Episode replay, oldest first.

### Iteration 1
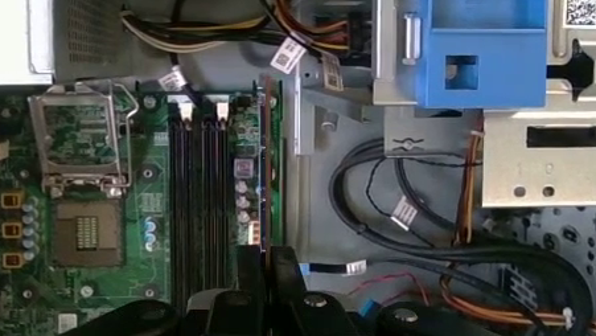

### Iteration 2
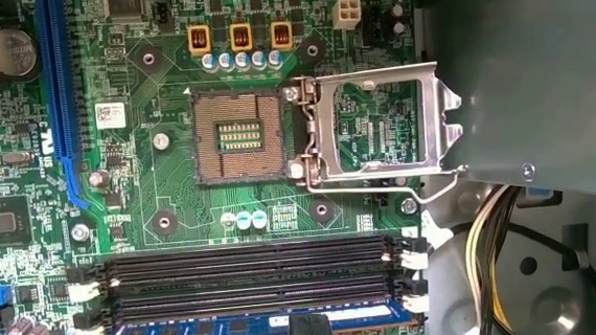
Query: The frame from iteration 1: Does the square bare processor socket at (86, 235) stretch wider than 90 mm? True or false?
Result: false
